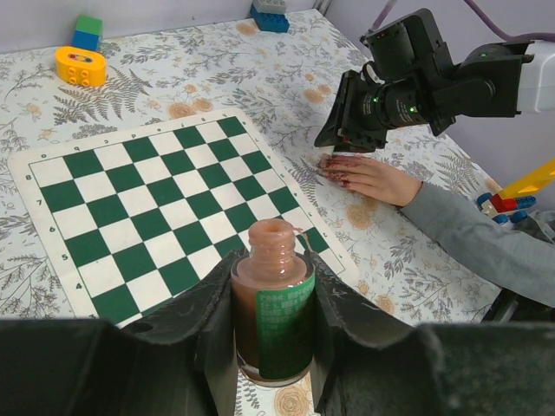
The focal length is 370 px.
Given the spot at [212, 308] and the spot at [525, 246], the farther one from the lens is the spot at [525, 246].
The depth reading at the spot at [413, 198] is 59.0 cm.
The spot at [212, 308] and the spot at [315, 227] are 45.1 cm apart.
